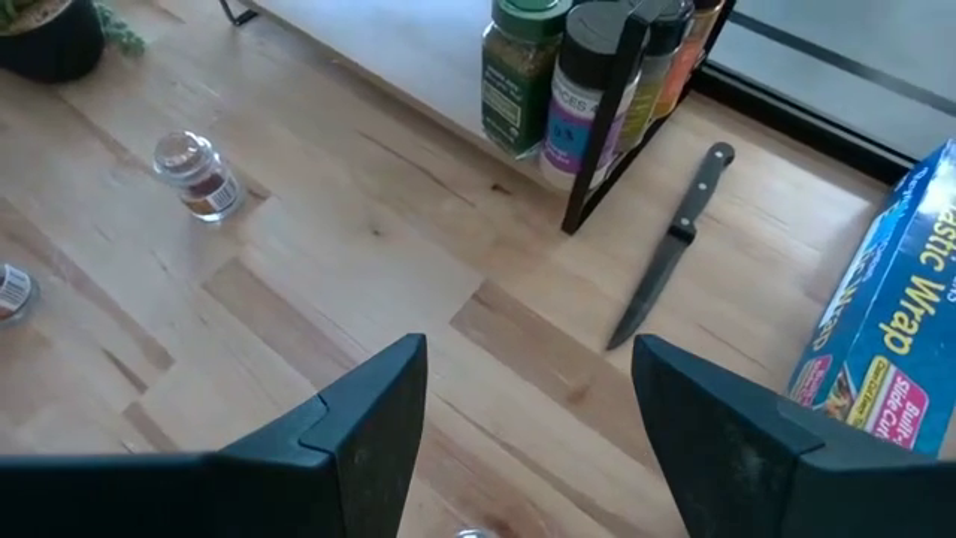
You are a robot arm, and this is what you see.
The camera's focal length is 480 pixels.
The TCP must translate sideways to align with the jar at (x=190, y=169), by twenty-one centimetres to the left.
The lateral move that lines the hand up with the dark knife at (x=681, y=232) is thirteen centimetres to the right.
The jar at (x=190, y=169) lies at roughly thirty-three centimetres from the camera.
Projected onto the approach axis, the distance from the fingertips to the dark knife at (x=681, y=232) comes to twenty-five centimetres.
